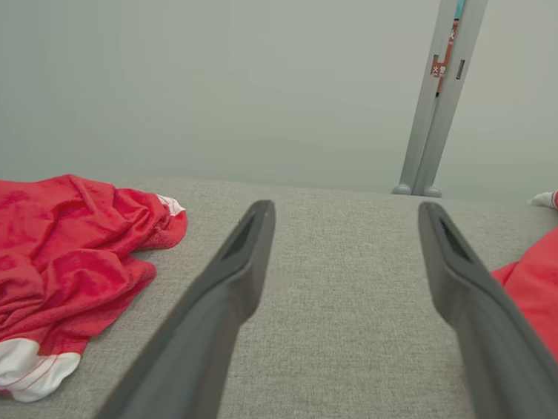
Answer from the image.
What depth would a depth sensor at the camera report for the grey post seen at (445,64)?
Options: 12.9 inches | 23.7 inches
23.7 inches
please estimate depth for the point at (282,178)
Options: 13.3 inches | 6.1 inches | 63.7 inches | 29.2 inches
29.2 inches
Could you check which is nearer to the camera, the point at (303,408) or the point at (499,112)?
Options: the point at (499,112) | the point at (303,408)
the point at (303,408)
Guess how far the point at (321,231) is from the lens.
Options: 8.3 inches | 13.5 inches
13.5 inches
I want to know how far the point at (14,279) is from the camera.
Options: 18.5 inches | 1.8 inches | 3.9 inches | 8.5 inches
8.5 inches
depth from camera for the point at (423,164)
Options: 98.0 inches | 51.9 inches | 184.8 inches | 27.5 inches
27.5 inches
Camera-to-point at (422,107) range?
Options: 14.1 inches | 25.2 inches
25.2 inches
